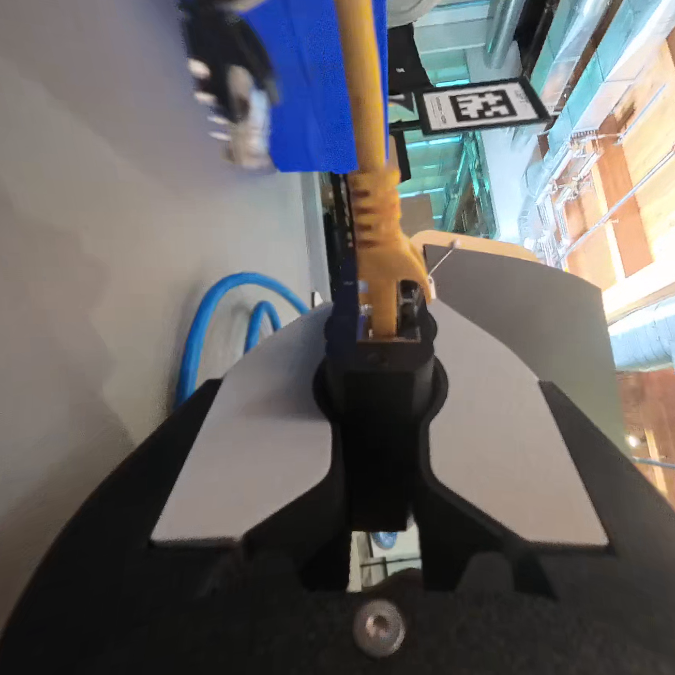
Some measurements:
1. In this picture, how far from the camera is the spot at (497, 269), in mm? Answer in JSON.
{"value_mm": 509}
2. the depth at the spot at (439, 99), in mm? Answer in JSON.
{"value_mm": 1087}
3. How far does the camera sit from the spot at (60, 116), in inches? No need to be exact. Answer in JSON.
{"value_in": 5}
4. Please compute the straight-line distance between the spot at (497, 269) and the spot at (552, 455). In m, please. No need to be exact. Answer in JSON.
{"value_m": 0.48}
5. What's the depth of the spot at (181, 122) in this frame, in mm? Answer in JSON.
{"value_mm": 204}
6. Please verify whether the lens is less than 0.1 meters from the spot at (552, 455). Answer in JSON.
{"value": true}
